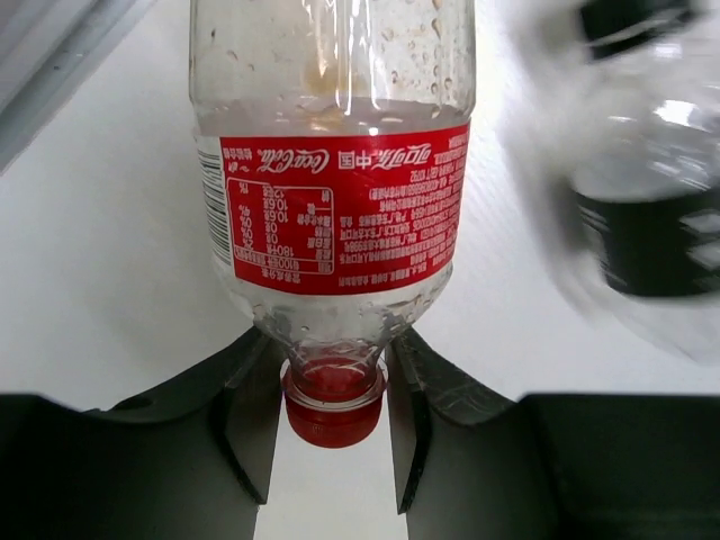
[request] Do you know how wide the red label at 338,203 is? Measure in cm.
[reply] ~3.1 centimeters
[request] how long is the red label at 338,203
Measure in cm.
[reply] ~5.1 centimeters
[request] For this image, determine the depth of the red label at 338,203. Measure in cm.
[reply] ~8.3 centimeters
